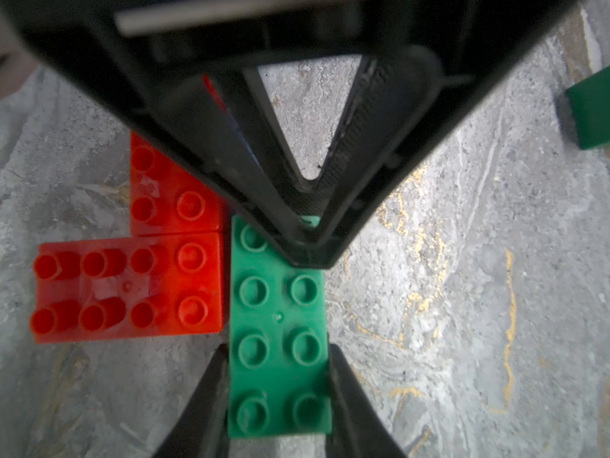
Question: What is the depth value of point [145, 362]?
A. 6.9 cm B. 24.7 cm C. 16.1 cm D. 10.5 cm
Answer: D. 10.5 cm

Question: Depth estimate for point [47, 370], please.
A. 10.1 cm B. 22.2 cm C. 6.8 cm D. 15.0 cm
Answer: A. 10.1 cm

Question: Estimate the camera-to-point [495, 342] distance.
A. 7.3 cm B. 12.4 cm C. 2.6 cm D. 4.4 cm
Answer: B. 12.4 cm

